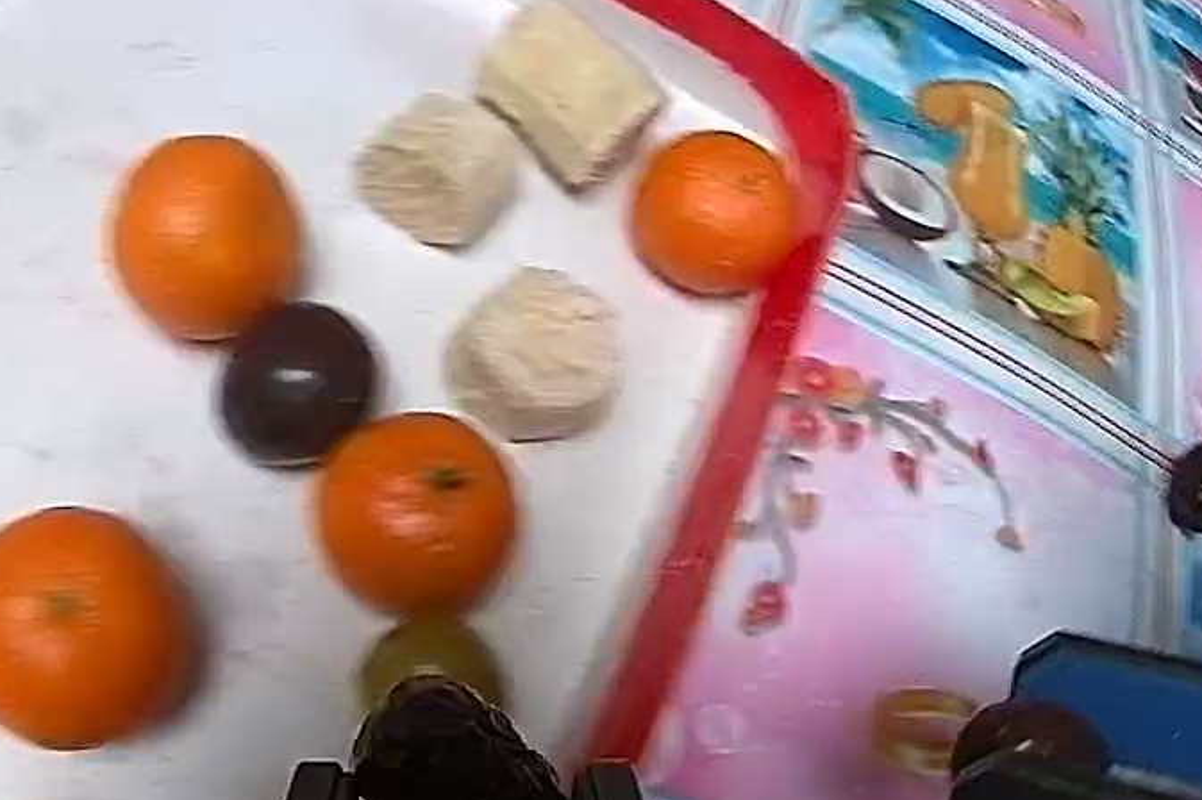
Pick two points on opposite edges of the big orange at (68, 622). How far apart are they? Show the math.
True size ≈ 3.4 cm
Edges: (33, 515), (107, 739)
Size in the image = √((107 − 33)² + (739 − 515)²) = 236 px
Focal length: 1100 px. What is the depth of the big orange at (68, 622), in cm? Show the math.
Depth = focal length × true size / size in the image = 1100 × 3.4 / 236 = 15.8 cm
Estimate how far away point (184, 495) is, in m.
0.190
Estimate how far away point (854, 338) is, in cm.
25.2
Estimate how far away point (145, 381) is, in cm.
19.7
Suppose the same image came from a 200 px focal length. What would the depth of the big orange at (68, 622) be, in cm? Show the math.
Depth = focal length × true size / size in the image = 200 × 3.4 / 236 = 2.9 cm
